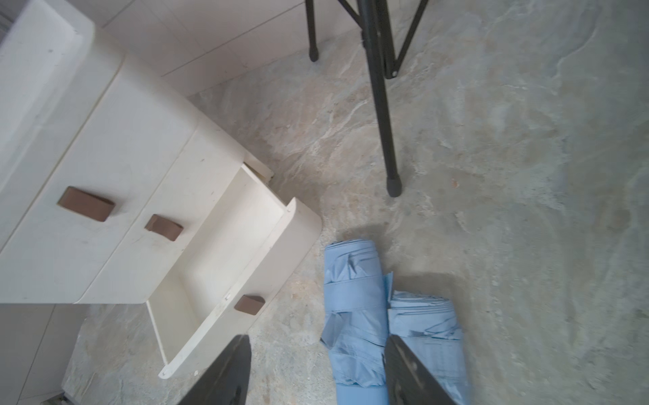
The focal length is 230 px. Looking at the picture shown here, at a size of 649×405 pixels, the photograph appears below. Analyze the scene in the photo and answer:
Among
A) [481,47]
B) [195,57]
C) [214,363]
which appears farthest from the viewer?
[195,57]

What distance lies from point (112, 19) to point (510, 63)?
682 millimetres

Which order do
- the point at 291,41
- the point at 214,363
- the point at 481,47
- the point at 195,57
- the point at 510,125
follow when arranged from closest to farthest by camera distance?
the point at 214,363
the point at 510,125
the point at 481,47
the point at 291,41
the point at 195,57

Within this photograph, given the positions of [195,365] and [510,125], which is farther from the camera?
[195,365]

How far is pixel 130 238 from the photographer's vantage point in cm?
27.3

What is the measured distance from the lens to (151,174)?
0.251 meters

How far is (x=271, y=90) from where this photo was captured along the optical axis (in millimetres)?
468

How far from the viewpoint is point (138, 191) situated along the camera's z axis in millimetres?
251

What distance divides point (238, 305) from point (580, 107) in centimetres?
42.2

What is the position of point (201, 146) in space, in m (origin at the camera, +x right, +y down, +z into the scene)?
(-0.137, -0.075, 0.274)

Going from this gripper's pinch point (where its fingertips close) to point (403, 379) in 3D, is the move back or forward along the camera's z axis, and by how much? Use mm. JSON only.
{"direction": "back", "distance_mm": 23}

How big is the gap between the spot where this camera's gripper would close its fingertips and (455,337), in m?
0.171

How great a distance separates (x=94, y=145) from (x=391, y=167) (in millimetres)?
297

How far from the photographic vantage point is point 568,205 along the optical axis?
8.48 inches

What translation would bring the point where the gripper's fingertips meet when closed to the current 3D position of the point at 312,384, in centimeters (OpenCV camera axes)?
(-0.4, 14.2, 17.8)

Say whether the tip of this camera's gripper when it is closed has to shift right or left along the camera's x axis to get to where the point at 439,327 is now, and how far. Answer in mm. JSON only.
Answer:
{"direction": "right", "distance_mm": 112}

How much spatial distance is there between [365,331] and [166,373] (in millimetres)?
256

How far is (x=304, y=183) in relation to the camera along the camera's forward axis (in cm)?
36.4

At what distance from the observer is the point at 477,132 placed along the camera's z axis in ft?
0.885

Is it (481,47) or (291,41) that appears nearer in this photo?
(481,47)

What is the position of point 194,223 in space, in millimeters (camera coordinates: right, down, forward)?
(-170, 13, 321)

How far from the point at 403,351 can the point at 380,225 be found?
221mm

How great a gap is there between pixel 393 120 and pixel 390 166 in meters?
0.098

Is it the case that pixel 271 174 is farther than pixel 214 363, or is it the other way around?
pixel 271 174

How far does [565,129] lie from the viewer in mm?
233

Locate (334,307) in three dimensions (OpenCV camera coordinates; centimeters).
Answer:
(2.1, 9.6, 24.9)

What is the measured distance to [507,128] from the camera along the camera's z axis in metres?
0.257
